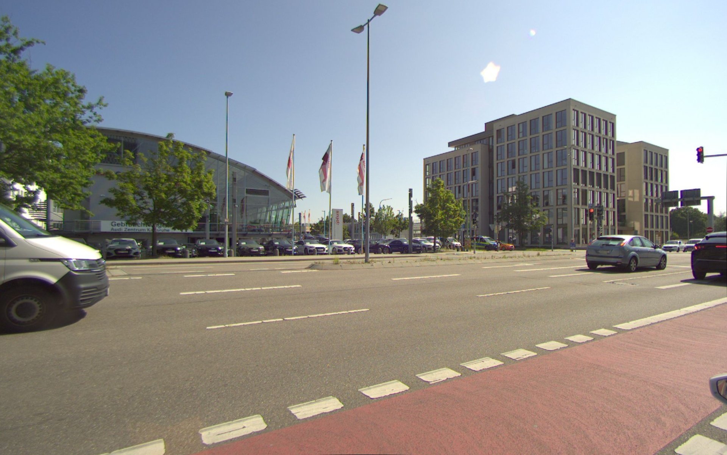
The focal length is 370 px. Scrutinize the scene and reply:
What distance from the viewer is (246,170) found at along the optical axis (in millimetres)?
44167

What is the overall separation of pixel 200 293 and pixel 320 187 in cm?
2079

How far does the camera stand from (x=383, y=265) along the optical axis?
15.3m

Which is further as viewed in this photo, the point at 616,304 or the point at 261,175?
the point at 261,175

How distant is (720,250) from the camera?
40.3 feet

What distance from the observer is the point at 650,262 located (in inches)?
656

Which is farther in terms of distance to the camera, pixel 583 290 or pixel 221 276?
pixel 221 276

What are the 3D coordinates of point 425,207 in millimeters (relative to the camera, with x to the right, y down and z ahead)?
(5548, -2047, 35137)

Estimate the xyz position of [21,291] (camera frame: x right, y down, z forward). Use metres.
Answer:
(-4.86, 0.82, 5.25)

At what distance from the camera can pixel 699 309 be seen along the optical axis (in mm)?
7434

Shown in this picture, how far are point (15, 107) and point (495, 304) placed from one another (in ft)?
65.4

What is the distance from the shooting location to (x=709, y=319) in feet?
21.7

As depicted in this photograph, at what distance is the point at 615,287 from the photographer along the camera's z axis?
10303mm

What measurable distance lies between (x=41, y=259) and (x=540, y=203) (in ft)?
256

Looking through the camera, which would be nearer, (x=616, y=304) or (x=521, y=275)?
(x=616, y=304)

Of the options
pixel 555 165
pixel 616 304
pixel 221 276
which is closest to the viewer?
pixel 616 304

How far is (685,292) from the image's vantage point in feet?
31.5

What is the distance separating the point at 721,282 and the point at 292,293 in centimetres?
1325

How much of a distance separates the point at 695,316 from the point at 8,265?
11202 mm

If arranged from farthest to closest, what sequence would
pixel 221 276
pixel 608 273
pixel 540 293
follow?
pixel 608 273 → pixel 221 276 → pixel 540 293

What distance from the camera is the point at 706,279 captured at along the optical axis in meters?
12.4

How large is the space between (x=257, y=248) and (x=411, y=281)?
1984 cm

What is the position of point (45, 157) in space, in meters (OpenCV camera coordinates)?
(-15.66, -3.41, 18.18)
